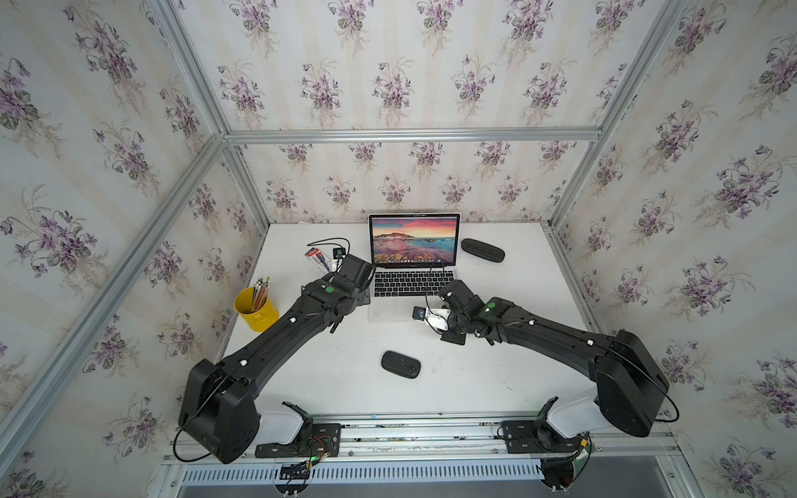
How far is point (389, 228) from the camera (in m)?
1.01
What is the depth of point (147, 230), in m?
0.67
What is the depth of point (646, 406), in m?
0.43
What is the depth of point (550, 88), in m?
0.90
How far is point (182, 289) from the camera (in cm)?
80.4
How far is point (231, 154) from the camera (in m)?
0.98
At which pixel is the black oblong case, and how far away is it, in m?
(487, 251), 1.103 m
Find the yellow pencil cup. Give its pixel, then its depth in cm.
(242, 300), 89.4 cm
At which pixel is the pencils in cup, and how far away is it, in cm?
(262, 284), 83.7 cm
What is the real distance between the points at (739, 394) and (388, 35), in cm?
114.7
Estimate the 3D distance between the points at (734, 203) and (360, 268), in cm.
80.7
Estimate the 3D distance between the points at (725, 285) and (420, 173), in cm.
86.0
